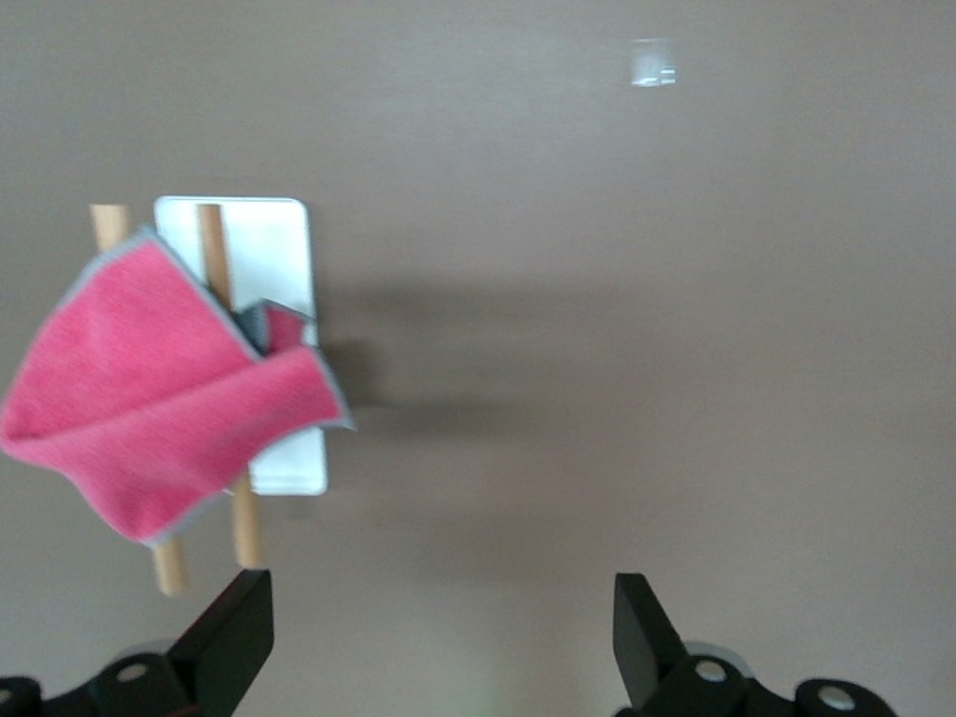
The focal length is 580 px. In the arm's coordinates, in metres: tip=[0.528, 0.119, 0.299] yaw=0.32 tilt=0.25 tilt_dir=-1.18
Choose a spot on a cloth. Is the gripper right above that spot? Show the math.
Cloth: at (144, 396)
Spot straight below the gripper: (460, 313)
Gap right in the image ≈ -0.175 m
Gap up in the image ≈ -0.007 m
Image right, in the arm's axes = (cos(yaw), sin(yaw)) = (cos(0.32), sin(0.32)) = (0.949, 0.315)
Image up, in the arm's axes = (-sin(yaw), cos(yaw)) = (-0.315, 0.949)
Move = gap right × image right + gap up × image up = -0.175 × (0.949, 0.315) + (-0.007) × (-0.315, 0.949) = (-0.164, -0.062) m
New position = tip + move = (0.528, 0.119) + (-0.164, -0.062) = (0.364, 0.057) m
Length of the move = √((-0.164)² + (-0.062)²) = 0.175 m
Lined up (within 0.02 m)? 0.175 ≥ 0.02, so no
